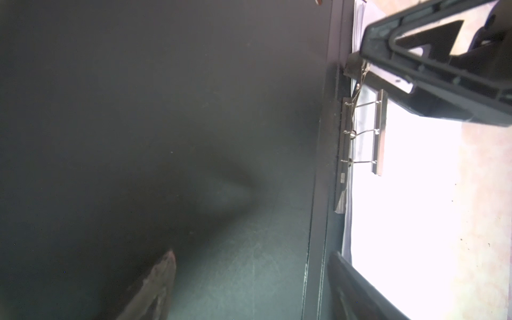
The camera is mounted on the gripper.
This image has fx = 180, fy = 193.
Seen from the wrist camera, the files near (401,207) are offset from the fingertips by 175 mm right.
The side offset from the fingertips to the metal clip near (355,134) works out to 96 mm right.
According to the wrist camera, the metal clip near (355,134) sits relative to the claw's center line at 34 mm up.
From where the picture was taken, the metal clip near (355,134) is about 160 mm away.
